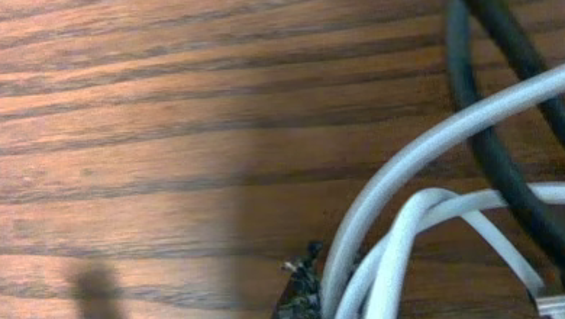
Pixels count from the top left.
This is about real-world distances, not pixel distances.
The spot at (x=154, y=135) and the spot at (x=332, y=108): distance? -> about 0.042m
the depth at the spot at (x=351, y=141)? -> about 0.101m
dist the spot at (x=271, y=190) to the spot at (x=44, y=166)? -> about 0.058m
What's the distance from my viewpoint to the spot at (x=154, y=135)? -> about 0.112m
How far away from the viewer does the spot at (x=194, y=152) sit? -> about 0.109m
